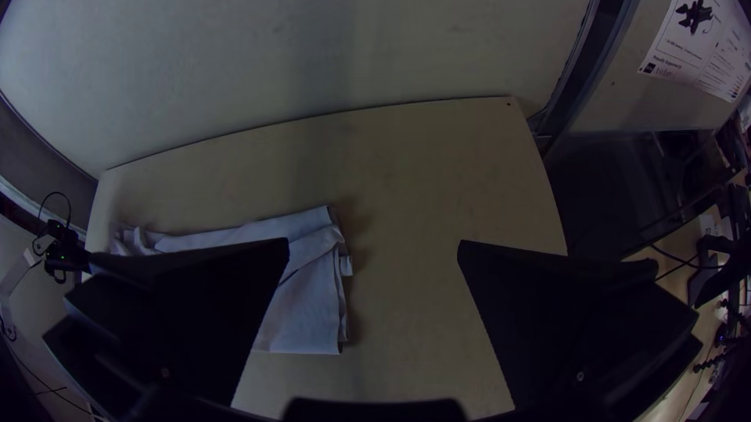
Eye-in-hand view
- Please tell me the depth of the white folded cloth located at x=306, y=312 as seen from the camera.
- 32.7 cm
